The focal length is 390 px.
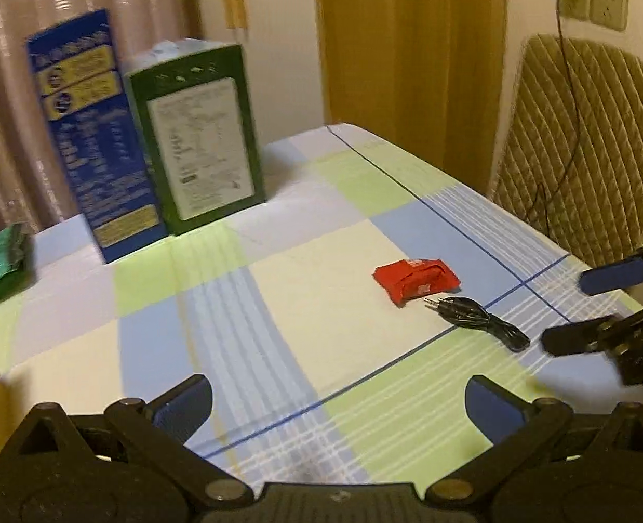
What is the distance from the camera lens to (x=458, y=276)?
0.350m

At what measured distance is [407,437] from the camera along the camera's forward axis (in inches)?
9.27

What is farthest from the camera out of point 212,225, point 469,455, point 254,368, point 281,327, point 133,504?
point 212,225

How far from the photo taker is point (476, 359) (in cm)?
27.8

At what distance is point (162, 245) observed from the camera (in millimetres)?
430

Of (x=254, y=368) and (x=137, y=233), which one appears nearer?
(x=254, y=368)

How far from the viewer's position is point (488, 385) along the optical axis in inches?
4.59

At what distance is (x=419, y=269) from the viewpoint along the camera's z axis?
13.02 inches

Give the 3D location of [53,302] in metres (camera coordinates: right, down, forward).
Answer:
(-0.312, 0.042, 0.369)

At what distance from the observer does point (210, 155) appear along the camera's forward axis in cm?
40.9

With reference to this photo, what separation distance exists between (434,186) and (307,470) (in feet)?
1.240

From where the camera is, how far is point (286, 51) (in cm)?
68.8

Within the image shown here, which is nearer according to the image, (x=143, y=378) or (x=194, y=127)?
(x=143, y=378)

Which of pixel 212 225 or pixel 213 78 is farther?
pixel 212 225

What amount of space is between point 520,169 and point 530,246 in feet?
1.703

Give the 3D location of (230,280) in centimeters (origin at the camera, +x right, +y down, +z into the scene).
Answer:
(-8.9, 1.8, 37.3)

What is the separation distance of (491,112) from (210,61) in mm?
762

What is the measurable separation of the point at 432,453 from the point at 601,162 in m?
0.697

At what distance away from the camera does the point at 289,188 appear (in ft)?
1.647

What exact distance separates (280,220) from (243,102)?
14.2cm

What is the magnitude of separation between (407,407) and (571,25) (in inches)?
32.89

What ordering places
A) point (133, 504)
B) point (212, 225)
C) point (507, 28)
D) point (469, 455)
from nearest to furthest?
point (133, 504), point (469, 455), point (212, 225), point (507, 28)

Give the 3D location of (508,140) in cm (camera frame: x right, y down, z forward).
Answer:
(42.9, -28.9, 79.7)
